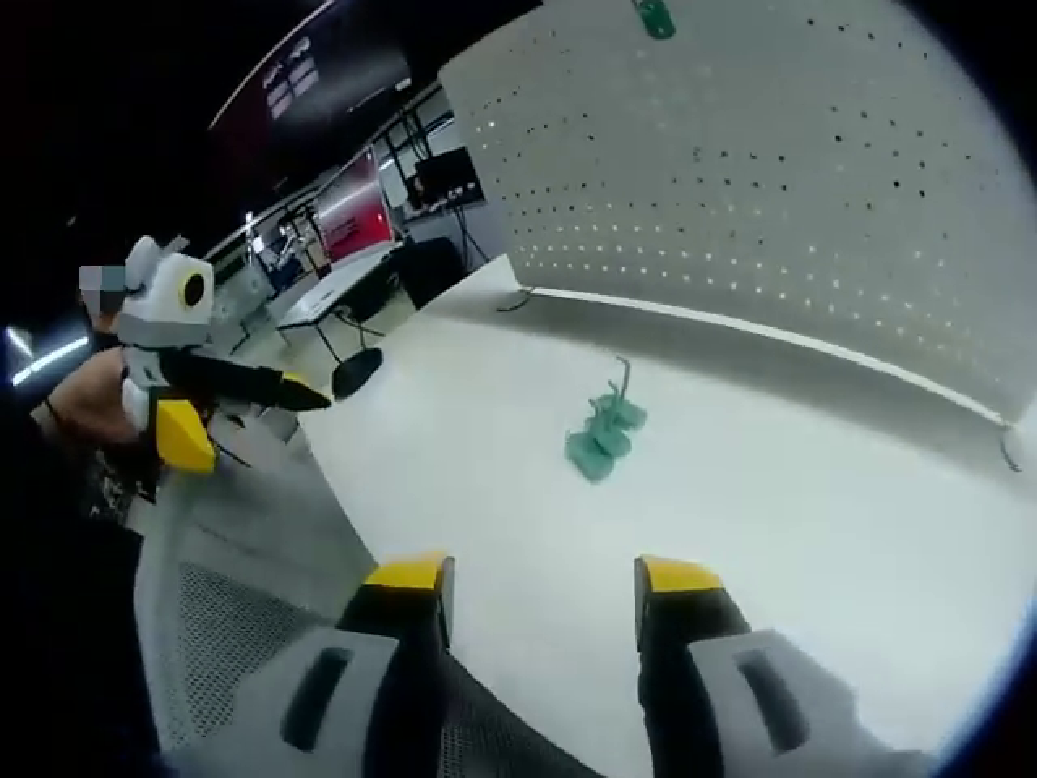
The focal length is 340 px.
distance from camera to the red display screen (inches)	25.4
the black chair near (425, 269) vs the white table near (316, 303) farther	black chair
